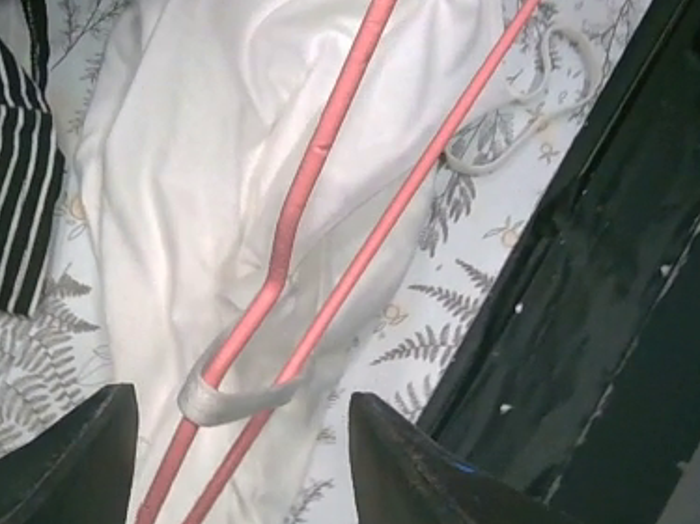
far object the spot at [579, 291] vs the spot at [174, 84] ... The spot at [579, 291]
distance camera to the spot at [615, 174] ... 41 centimeters
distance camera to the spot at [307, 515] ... 35 centimeters
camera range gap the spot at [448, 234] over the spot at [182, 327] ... 5 centimeters
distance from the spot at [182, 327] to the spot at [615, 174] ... 24 centimeters
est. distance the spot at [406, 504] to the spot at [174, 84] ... 28 centimeters
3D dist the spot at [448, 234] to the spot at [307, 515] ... 16 centimeters
